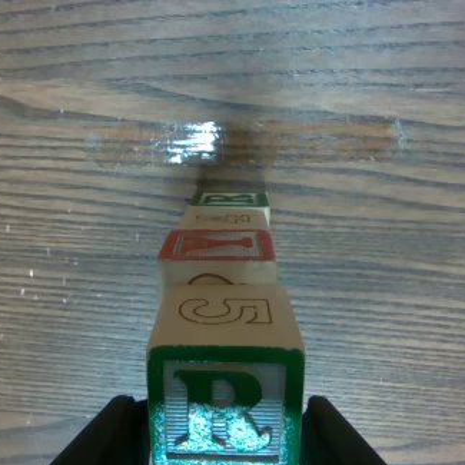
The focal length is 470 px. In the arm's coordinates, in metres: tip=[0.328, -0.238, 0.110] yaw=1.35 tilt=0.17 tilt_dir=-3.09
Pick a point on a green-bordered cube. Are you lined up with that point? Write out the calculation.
Green-bordered cube: at (225, 351)
Spot straight below the gripper: (205, 423)
Error right in the picture ≈ 0.004 m
Error up in the picture ≈ 0.018 m
Picture right, in the arm's axes = (cos(yaw), sin(yaw)) = (cos(1.35), sin(1.35)) = (0.219, 0.976)
Picture up, in the arm's axes = (-sin(yaw), cos(yaw)) = (-0.976, 0.219)
Move = error right * picture right + error up * picture up = 0.004 * (0.219, 0.976) + 0.018 * (-0.976, 0.219) = (-0.017, 0.008) m
Goal = tip + move = (0.328, -0.238) + (-0.017, 0.008) = (0.311, -0.230) m
Length of the move = sqrt((-0.017)^2 + 0.008^2) = 0.019 m
Lined up (within 0.02 m)? 0.019 < 0.02, so yes
